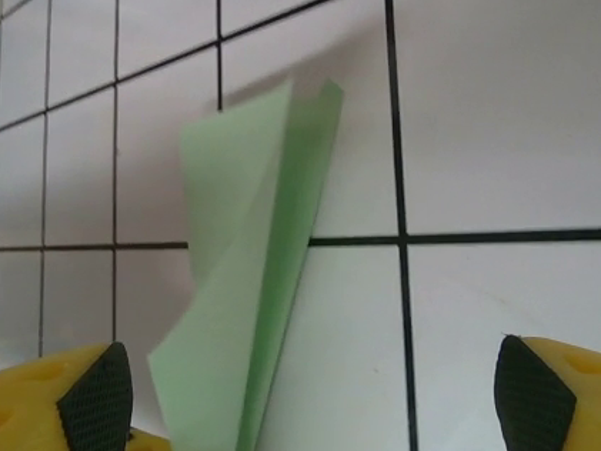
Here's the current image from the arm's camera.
from the fingertips, is the green paper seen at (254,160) under 40 centimeters away
Write 1 for yes and 0 for no.
1
